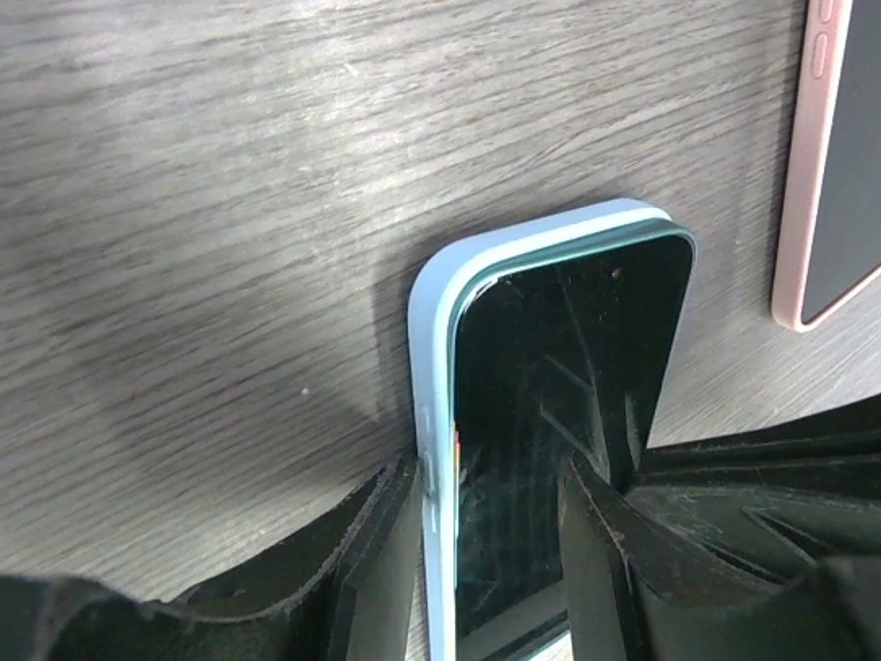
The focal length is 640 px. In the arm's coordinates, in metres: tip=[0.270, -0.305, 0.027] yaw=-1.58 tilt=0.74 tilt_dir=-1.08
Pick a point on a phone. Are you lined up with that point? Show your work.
Phone: pixel (543, 320)
Where the gripper would land, going straight down: (480, 466)
Error right in the image ≈ 0.016 m
Error up in the image ≈ 0.035 m
Image right, in the arm's axes = (cos(yaw), sin(yaw)) = (cos(-1.58), sin(-1.58)) = (-0.009, -1.000)
Image up, in the arm's axes = (-sin(yaw), cos(yaw)) = (1.000, -0.009)
Move = error right × image right + error up × image up = 0.016 × (-0.009, -1.000) + 0.035 × (1.000, -0.009) = (0.035, -0.016) m
Target = tip + move = (0.270, -0.305) + (0.035, -0.016) = (0.305, -0.321) m
Distance to move = √(0.035² + (-0.016)²) = 0.038 m
Lined up (within 0.02 m)? 0.038 ≥ 0.02, so no
